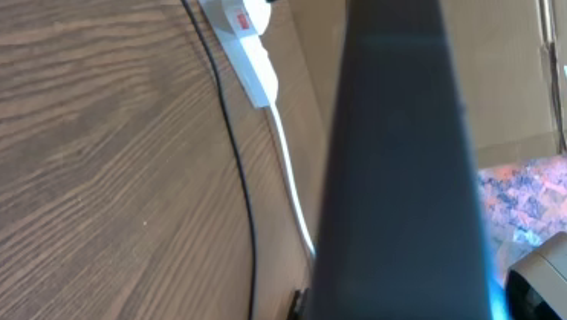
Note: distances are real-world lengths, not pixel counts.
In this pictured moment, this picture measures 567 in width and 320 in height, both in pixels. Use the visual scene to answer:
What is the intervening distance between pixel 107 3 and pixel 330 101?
602 mm

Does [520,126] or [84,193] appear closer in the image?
[84,193]

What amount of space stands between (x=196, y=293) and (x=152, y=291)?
58 millimetres

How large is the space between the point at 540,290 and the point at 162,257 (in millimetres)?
291

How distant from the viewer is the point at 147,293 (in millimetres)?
356

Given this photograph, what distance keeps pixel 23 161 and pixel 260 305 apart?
30.6 centimetres

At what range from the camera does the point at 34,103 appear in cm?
29.6

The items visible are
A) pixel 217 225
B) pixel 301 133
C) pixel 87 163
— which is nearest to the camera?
pixel 87 163

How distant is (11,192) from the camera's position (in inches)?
10.64

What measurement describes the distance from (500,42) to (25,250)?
797 mm

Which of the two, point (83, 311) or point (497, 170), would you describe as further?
point (497, 170)

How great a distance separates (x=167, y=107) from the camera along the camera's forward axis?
42.8cm

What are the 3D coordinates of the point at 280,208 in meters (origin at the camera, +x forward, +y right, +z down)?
(0.634, -0.002, 0.061)

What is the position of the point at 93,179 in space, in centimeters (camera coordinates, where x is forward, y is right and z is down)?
(32.9, -11.6, 1.2)

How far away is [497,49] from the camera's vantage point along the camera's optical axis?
2.737 ft

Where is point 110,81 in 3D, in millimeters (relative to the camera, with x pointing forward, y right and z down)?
(365, -118, -54)

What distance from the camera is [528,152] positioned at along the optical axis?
2.940ft

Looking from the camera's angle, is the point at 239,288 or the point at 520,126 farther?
the point at 520,126

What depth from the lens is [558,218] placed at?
94.3cm

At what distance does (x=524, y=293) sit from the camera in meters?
0.151

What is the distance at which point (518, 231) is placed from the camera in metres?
0.973

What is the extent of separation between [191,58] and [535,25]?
0.629 meters

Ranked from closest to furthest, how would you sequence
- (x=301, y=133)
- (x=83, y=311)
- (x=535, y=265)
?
(x=535, y=265) → (x=83, y=311) → (x=301, y=133)
